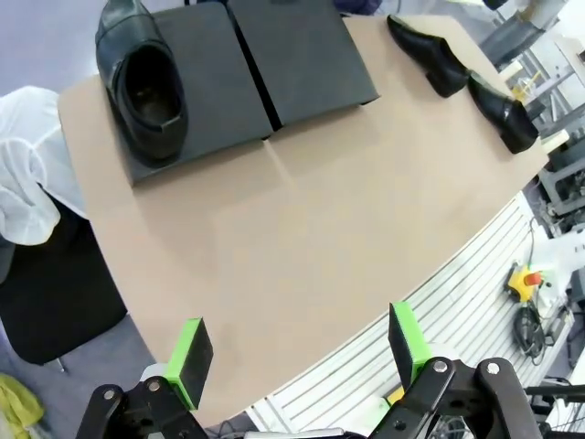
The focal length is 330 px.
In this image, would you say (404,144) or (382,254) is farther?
(404,144)

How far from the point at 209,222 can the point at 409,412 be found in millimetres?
432

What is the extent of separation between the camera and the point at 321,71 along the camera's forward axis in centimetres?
52.0

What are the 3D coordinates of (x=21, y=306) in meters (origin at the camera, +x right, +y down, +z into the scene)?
(-0.785, 0.236, 0.705)

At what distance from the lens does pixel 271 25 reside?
0.486 meters

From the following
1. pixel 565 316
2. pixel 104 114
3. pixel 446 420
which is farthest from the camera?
pixel 565 316

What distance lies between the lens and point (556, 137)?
1100 mm

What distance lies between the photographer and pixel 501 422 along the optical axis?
68 mm

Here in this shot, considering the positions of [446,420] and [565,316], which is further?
[565,316]

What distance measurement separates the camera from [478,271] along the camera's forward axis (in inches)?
30.92

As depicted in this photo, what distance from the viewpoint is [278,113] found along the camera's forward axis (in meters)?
0.485

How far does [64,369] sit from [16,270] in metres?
0.555

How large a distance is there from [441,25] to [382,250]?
0.808 meters

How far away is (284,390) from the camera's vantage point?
1.874ft

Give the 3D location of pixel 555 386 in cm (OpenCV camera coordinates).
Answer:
(59.4, 36.6, 51.3)

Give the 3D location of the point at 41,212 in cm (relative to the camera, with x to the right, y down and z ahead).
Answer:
(-73.6, -3.6, 77.3)

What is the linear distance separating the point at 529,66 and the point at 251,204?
455.3cm

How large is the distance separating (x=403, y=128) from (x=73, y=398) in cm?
148.9

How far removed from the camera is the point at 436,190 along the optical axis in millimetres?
630

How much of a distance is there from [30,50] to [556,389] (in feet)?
8.688

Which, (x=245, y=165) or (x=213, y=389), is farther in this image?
(x=245, y=165)

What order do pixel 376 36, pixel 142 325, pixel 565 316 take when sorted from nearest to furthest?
pixel 142 325 → pixel 376 36 → pixel 565 316

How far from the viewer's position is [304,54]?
0.508 metres
